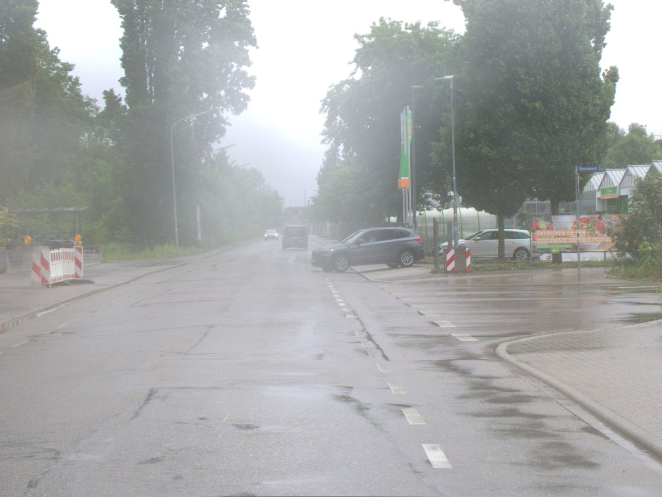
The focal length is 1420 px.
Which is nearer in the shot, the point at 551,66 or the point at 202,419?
the point at 202,419

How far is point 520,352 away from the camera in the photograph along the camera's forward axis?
63.0 ft

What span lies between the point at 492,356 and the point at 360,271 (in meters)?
35.7

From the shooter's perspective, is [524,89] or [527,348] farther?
[524,89]

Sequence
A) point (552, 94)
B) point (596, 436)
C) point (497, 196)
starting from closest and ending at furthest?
point (596, 436) → point (552, 94) → point (497, 196)

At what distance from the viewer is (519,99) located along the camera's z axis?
46.9 m

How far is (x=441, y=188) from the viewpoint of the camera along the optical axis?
7225 centimetres

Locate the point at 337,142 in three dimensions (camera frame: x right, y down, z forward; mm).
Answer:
(323, -5410, 72926)

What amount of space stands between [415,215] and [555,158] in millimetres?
22811

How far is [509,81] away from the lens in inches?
1842

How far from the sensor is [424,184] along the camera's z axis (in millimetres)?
71742

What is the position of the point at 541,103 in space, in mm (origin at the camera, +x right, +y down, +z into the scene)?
(6905, -4716, 46603)

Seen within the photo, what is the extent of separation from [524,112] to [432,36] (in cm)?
2617

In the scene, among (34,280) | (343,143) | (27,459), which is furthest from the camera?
(343,143)

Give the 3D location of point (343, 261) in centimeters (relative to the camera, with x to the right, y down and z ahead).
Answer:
(48, 50, 5395)

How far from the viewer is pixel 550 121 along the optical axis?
46.4 m

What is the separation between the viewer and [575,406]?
510 inches

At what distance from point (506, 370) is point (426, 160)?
5596 centimetres

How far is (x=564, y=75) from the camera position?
153ft

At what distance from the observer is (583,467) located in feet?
31.7

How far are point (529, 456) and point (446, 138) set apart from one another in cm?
6246

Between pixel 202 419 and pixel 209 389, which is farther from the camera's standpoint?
pixel 209 389

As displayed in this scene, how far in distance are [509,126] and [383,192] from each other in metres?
29.3
